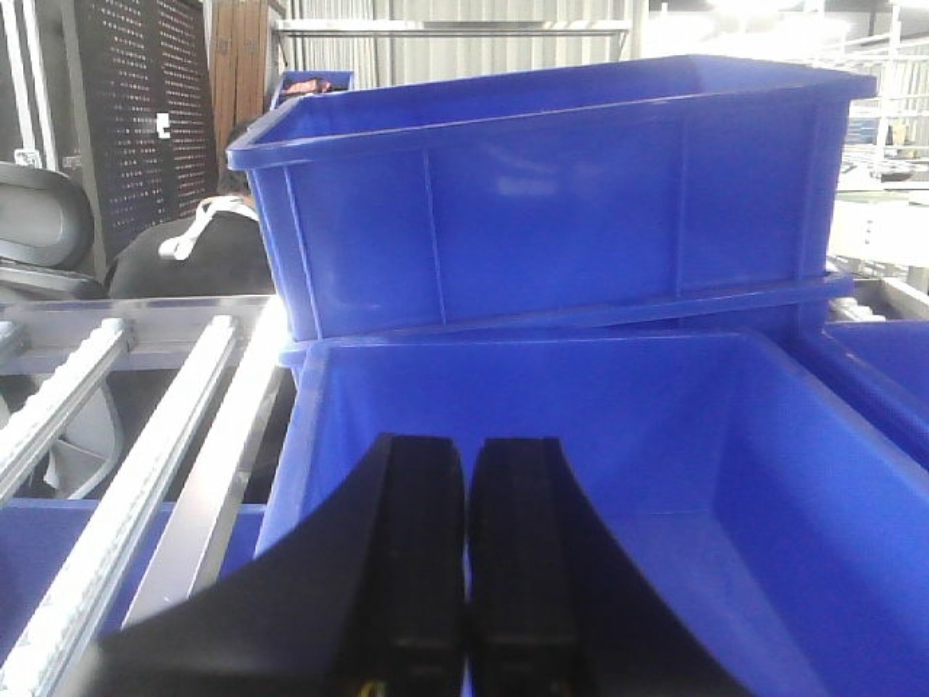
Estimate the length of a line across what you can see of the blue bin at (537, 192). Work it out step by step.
Physical span: about 43.1 cm
Endpoints: (263, 223), (840, 159)
Apparent span = sqrt((840 - 263)^2 + (223 - 159)^2) = 581 px
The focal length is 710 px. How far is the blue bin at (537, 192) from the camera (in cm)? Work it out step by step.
Depth = focal length * physical span / apparent span = 710 * 43.1 / 581 = 52.7 cm
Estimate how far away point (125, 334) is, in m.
0.969
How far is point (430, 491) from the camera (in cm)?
10.2
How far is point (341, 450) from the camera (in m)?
0.530
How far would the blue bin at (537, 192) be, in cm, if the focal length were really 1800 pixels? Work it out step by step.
Depth = focal length * physical span / apparent span = 1800 * 43.1 / 581 = 133.5 cm
